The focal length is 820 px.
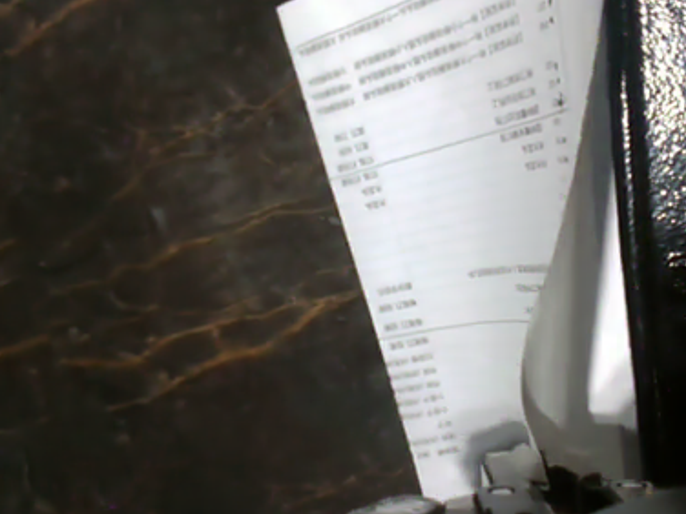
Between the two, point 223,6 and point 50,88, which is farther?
point 50,88

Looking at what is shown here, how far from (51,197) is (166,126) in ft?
0.191

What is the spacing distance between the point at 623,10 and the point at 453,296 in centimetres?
10.9

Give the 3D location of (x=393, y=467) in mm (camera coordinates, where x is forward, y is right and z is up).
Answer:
(308, 19, -79)

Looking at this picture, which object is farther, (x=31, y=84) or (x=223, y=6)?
(x=31, y=84)

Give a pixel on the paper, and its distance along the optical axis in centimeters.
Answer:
[436,210], 29.1 centimeters

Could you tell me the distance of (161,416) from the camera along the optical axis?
33.5 cm

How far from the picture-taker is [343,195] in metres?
0.303

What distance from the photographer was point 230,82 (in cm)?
31.3

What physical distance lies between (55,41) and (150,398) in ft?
0.475

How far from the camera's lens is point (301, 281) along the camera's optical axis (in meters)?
0.312

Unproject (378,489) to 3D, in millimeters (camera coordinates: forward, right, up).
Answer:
(311, 13, -88)

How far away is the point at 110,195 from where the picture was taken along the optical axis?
33.3 cm

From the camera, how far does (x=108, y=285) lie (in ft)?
1.105

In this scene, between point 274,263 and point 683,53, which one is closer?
point 683,53

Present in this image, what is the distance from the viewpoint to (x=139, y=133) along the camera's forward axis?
32.6 cm

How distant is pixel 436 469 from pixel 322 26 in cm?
16.6

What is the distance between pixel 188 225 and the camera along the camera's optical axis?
32.4 cm
